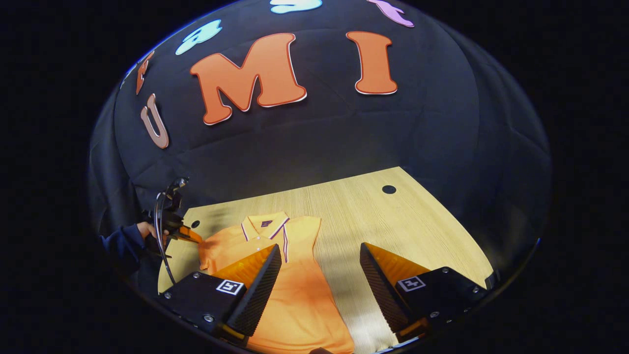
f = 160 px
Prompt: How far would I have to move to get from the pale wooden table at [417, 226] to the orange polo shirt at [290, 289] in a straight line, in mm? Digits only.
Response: 378

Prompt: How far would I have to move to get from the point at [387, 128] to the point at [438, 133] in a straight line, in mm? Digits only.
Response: 287

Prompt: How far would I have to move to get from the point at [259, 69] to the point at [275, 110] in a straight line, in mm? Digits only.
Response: 159

